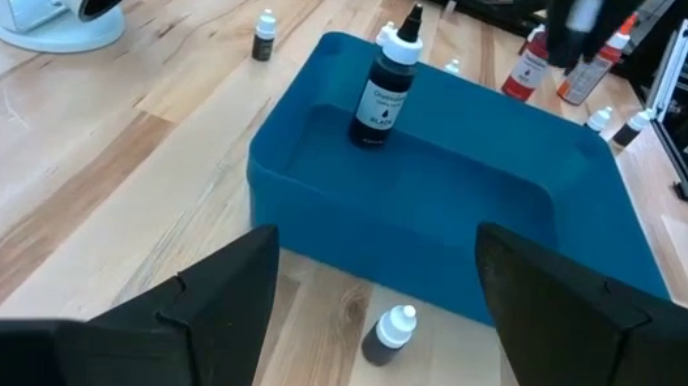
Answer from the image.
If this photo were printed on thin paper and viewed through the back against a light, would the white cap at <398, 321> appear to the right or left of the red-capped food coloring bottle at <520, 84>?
Right
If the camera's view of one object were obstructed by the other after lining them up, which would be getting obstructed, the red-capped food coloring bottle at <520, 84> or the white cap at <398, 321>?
The red-capped food coloring bottle
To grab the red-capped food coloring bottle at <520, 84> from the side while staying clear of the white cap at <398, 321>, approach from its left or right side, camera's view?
Right
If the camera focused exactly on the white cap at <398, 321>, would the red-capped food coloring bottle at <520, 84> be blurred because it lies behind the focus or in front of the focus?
Behind the focus
